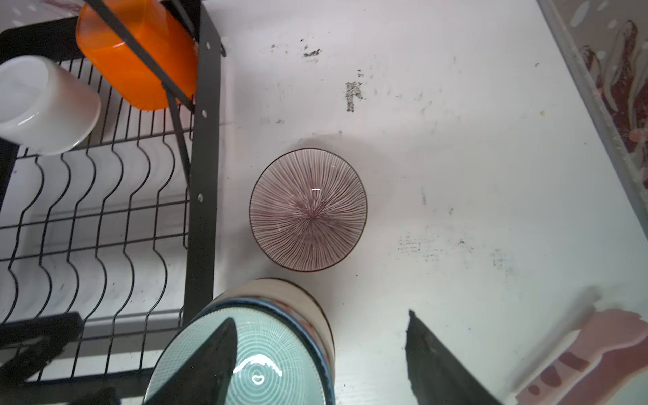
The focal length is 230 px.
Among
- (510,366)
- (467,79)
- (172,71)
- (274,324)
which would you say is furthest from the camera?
(467,79)

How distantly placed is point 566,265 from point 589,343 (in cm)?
6.9

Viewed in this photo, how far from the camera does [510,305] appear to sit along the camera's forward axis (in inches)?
9.23

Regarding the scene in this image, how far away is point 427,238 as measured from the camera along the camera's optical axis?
0.847 ft

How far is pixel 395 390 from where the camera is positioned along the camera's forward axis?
0.734ft

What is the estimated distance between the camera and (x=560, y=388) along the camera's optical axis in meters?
0.191

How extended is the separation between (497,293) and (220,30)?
20.10 inches

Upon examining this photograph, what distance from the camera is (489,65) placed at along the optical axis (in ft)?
1.018

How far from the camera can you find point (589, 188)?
25.8 centimetres

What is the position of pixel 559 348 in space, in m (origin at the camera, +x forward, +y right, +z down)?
(0.219, 0.228, 0.135)

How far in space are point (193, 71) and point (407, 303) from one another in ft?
1.215

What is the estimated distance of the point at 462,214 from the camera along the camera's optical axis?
0.262 meters

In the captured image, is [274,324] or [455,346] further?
[455,346]

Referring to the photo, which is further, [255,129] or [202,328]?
[255,129]

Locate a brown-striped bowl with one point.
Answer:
(308, 210)

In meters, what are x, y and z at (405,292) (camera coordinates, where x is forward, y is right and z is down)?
(0.246, 0.090, 0.095)

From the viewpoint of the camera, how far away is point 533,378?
0.212m

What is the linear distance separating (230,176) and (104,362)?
232 mm
